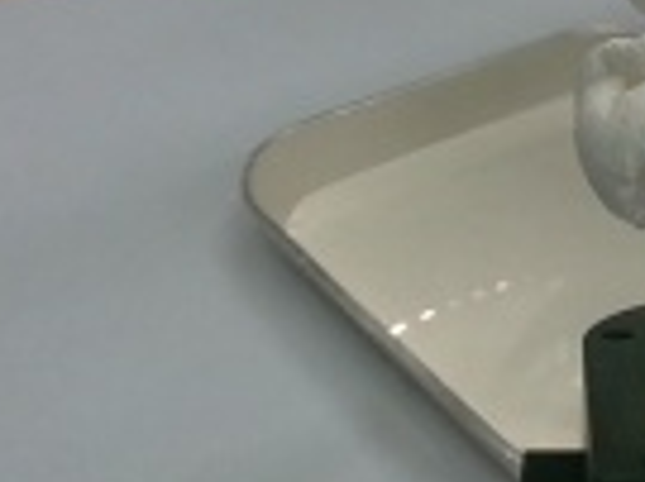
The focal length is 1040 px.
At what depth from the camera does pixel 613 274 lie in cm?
26.0

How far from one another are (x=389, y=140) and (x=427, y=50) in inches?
2.90

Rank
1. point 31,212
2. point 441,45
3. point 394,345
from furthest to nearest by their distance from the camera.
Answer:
point 441,45 > point 31,212 > point 394,345

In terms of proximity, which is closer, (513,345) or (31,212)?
(513,345)

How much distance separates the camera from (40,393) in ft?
0.82

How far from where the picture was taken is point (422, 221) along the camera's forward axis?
0.28 m

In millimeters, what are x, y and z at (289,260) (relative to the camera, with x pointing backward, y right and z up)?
(-264, -7, -5)

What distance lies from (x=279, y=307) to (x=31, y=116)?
0.12 metres

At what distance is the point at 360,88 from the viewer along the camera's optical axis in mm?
346

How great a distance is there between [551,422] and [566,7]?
0.692 ft

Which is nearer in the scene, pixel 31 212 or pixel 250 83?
pixel 31 212

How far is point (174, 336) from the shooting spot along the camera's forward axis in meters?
0.26

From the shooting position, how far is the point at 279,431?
0.23m

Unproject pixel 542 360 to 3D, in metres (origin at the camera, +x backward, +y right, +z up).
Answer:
(-0.238, 0.051, -0.027)

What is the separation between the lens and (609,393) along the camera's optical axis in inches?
3.45

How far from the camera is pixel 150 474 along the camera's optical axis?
0.23 meters

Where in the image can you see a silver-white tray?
(360,274)

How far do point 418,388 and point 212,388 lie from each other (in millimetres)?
46
